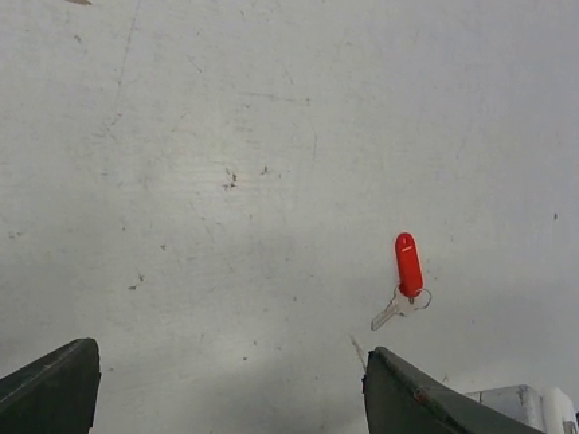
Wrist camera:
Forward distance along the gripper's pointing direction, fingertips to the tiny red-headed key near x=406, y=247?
~19.4 centimeters
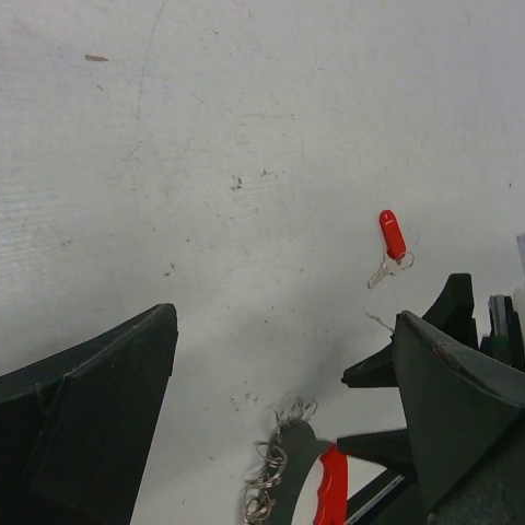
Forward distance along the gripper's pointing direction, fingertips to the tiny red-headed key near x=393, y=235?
~19.9 centimeters
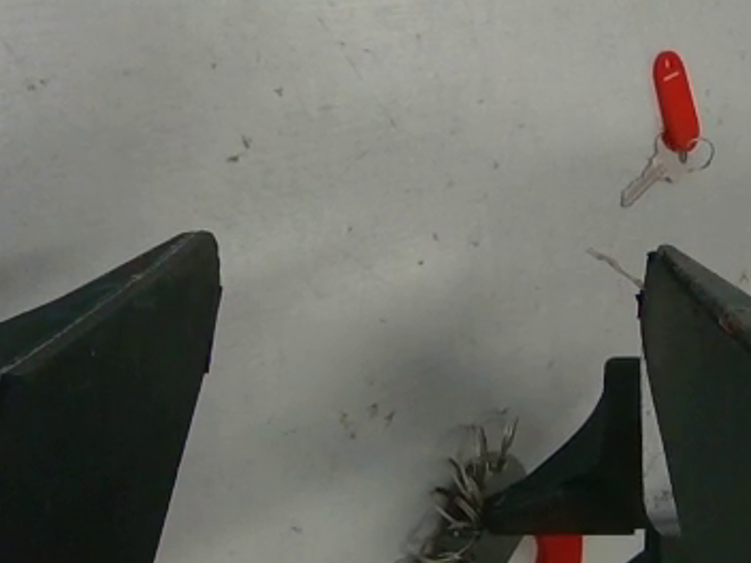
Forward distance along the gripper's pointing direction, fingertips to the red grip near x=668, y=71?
~20.1 centimeters
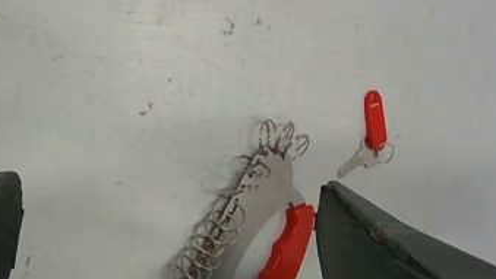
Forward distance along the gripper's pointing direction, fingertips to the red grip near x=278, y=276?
~8.5 centimeters
